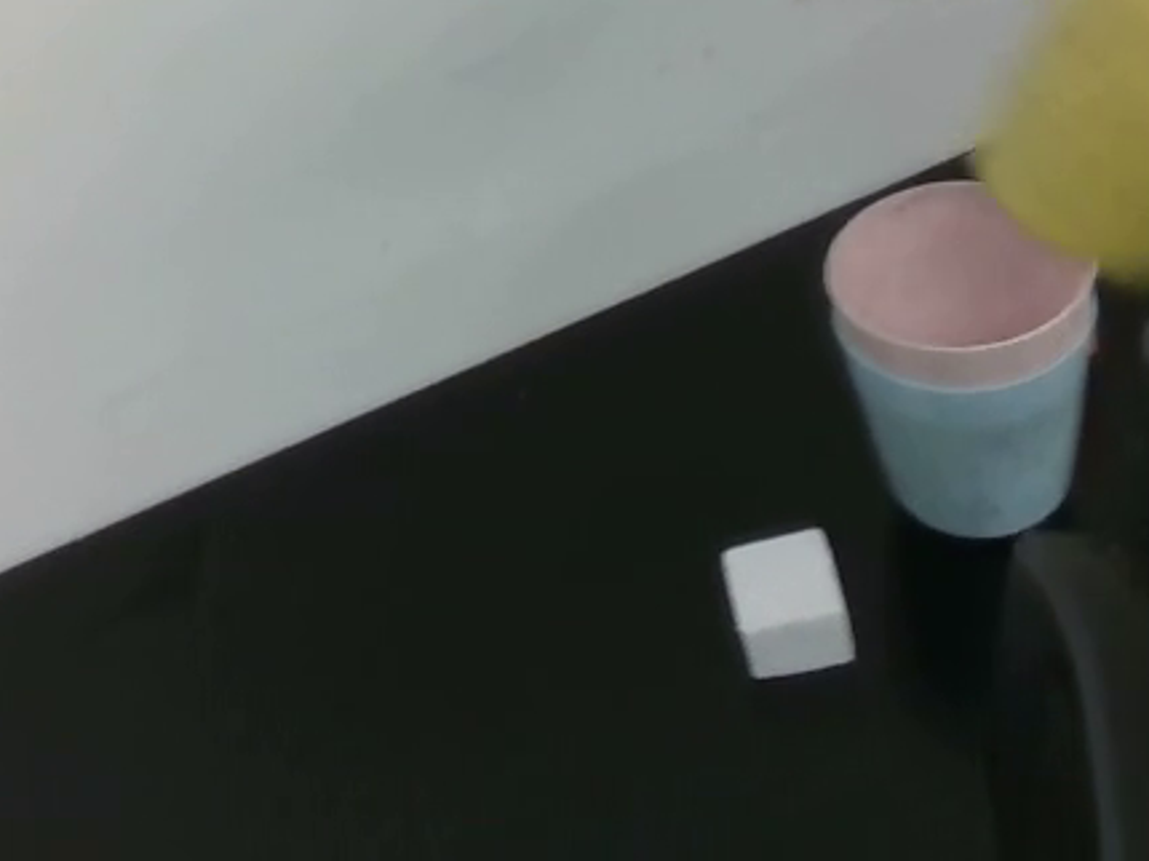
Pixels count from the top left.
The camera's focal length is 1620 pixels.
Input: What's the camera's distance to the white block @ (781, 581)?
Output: about 53.9 cm
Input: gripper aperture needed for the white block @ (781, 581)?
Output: about 3.6 cm
